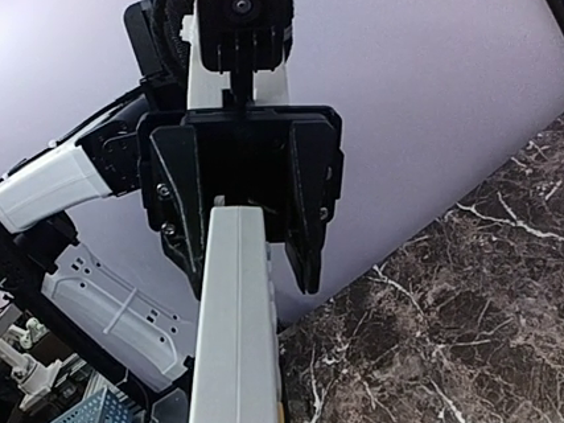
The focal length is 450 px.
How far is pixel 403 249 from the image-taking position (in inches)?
26.36

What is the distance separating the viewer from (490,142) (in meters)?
0.690

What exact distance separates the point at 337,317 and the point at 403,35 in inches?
16.76

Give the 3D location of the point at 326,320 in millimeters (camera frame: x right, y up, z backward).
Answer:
(68, -160, -654)

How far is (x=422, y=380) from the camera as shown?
0.453 m

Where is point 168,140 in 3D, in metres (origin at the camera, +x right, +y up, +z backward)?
(-0.049, 0.031, -0.191)

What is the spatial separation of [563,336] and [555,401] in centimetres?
7.1

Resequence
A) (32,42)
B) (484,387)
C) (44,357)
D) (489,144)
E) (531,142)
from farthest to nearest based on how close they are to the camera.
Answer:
(44,357) > (489,144) > (531,142) > (32,42) > (484,387)

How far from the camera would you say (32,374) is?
3.771 feet

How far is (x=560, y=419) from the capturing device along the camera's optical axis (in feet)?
1.018

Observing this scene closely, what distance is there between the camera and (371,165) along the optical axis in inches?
26.85

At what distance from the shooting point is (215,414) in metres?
0.089

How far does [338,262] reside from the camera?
0.729 m

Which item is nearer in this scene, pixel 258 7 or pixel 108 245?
pixel 258 7

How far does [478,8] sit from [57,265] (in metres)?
0.693

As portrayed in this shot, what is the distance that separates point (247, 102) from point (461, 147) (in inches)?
22.07

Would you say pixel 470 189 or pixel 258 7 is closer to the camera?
pixel 258 7

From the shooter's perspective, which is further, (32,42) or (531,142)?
(531,142)

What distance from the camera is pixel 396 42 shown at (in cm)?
62.6

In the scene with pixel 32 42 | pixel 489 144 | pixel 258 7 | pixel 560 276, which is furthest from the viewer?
pixel 489 144

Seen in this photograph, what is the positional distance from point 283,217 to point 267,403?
0.474ft

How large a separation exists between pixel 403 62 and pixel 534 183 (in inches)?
10.02

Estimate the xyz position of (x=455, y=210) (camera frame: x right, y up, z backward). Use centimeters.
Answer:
(26.3, 0.4, -65.5)
